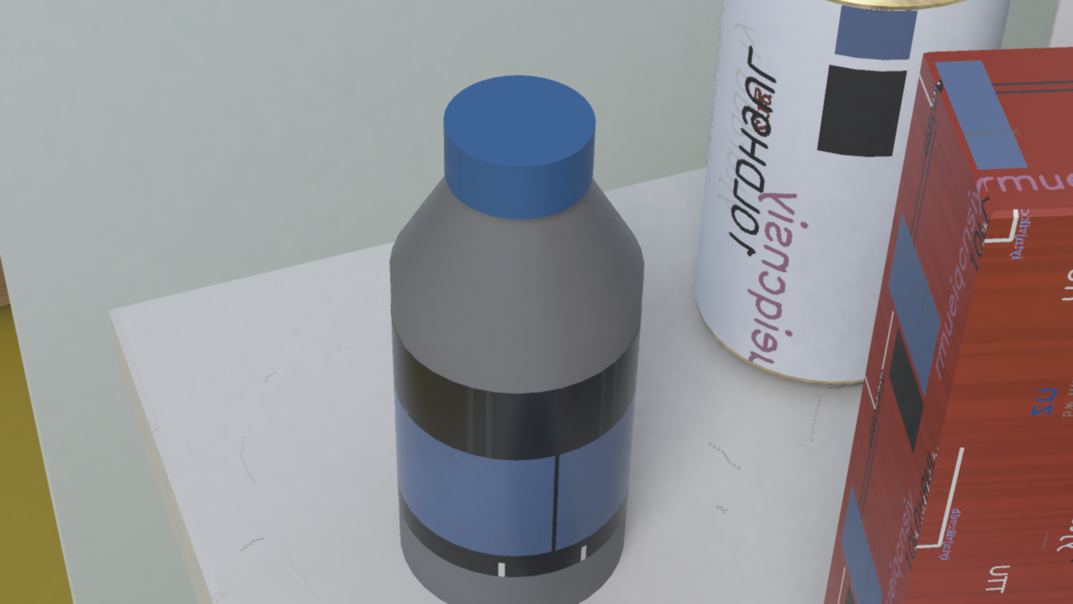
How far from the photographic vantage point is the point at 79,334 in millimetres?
840

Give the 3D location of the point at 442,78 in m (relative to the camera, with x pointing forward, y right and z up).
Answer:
(0.826, -0.039, 0.092)

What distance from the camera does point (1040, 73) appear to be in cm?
30.0

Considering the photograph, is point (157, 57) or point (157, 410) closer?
point (157, 410)

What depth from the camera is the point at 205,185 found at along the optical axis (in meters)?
0.815

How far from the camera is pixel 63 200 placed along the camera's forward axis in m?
0.793

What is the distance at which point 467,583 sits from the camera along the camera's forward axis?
1.473ft

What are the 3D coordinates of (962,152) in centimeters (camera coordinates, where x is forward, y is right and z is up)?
(28.7, 6.1, 2.1)

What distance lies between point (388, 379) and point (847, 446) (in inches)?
4.62

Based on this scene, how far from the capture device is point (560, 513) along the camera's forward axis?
1.422 ft

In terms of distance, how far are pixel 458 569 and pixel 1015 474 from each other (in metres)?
0.167

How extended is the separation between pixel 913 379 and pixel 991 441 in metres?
0.018

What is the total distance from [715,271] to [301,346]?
10.9 cm

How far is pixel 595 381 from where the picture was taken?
0.412 meters

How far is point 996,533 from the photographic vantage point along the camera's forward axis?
32.1cm

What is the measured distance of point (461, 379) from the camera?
0.407m

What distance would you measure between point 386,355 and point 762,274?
3.95 inches

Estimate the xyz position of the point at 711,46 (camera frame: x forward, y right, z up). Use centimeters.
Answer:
(87.2, 7.6, 11.1)

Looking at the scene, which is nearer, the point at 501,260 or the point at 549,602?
the point at 501,260

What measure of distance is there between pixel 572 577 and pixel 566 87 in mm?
116

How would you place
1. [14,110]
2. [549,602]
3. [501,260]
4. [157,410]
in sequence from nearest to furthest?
[501,260]
[549,602]
[157,410]
[14,110]

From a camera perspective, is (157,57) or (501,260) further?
(157,57)

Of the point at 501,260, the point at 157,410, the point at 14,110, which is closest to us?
the point at 501,260
